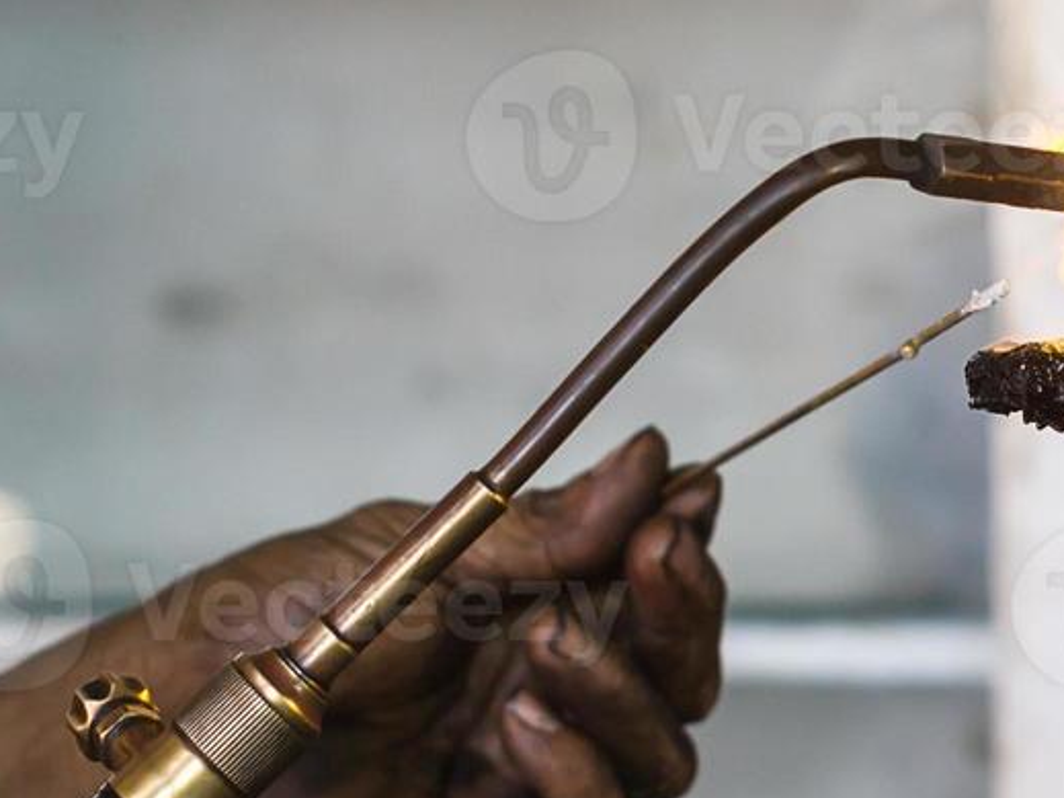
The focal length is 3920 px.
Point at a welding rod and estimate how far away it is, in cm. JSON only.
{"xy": [841, 388], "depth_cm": 101.0}
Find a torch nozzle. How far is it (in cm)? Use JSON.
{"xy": [1011, 175], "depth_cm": 90.7}
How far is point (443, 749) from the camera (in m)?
1.225
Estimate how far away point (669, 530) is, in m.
1.115
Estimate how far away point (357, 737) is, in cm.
122.0
